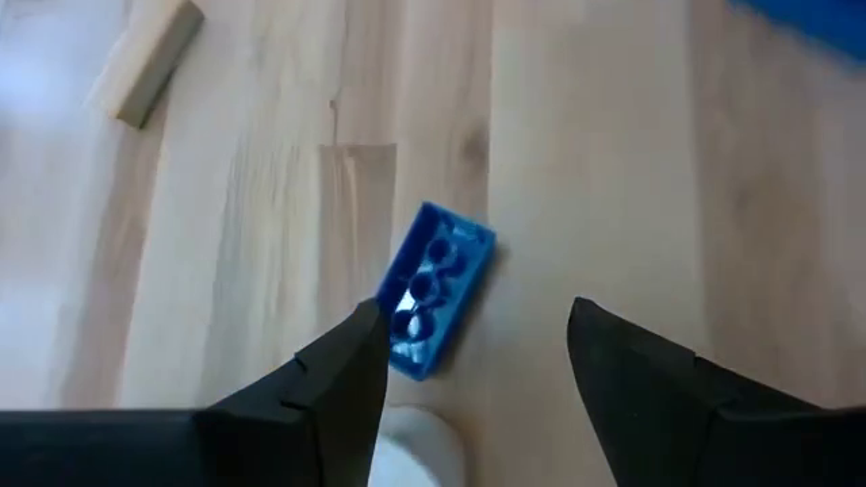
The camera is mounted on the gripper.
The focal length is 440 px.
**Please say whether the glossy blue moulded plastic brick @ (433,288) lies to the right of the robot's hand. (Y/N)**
N

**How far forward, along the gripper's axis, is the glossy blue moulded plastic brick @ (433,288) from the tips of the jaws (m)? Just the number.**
0.060

